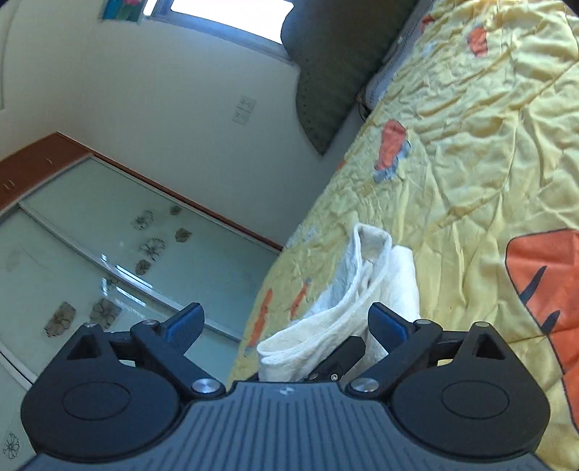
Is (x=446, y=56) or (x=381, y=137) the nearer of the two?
(x=446, y=56)

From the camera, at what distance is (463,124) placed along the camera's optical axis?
0.227 metres

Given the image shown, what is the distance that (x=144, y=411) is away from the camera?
0.140 feet

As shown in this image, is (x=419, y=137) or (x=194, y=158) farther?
(x=194, y=158)

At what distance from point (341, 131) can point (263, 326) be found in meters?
1.122

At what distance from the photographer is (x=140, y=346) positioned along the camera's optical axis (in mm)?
73

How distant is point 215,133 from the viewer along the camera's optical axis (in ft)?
4.934

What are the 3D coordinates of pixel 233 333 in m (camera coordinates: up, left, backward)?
(-0.441, 0.257, -1.254)

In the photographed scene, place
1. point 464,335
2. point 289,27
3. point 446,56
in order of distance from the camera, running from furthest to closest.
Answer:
point 289,27 → point 446,56 → point 464,335

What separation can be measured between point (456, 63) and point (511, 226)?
1.040ft

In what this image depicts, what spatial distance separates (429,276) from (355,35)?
1360 millimetres

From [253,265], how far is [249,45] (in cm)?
131.3

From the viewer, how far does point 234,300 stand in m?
1.403

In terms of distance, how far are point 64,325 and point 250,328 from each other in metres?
0.878

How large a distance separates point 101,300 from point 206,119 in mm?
1170

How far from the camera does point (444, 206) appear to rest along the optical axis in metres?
0.223

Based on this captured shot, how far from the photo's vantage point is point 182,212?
1.705 m

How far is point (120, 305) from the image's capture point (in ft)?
3.573

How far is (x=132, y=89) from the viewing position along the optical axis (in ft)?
4.501

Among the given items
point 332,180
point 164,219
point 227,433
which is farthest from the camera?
point 164,219

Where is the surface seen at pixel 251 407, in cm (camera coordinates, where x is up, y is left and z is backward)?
(-3.5, 0.7, -4.9)

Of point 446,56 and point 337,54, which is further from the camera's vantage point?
point 337,54

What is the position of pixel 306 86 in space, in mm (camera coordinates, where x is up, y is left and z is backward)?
(813, -102, -1241)
